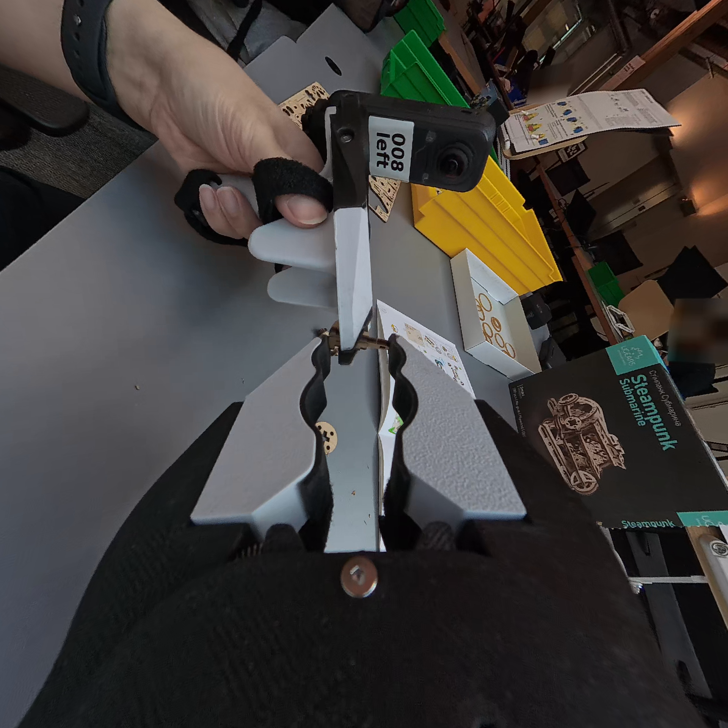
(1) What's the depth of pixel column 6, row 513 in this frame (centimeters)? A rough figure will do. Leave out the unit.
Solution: 12
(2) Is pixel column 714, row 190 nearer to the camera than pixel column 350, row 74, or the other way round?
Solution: pixel column 350, row 74
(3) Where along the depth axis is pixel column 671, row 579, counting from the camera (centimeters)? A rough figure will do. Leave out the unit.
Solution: 37
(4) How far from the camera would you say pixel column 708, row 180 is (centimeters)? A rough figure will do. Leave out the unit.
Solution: 442
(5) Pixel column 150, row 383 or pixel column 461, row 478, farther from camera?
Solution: pixel column 150, row 383
